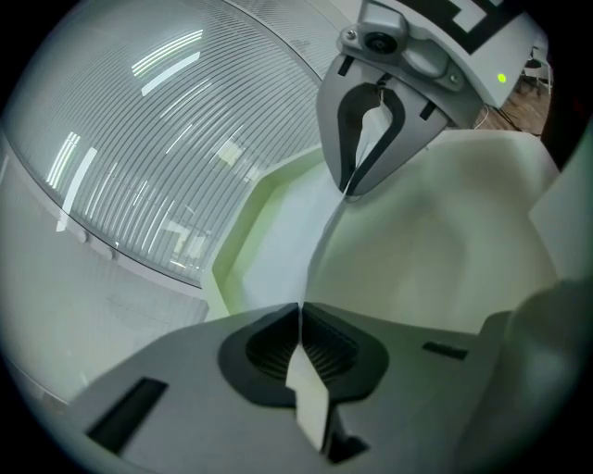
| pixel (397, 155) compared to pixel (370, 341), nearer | pixel (370, 341) |
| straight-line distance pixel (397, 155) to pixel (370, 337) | 12 cm |
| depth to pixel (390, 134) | 8 cm |
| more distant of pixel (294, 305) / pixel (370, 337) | pixel (294, 305) |
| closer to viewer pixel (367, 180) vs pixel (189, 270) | pixel (367, 180) |
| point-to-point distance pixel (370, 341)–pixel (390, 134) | 13 cm |
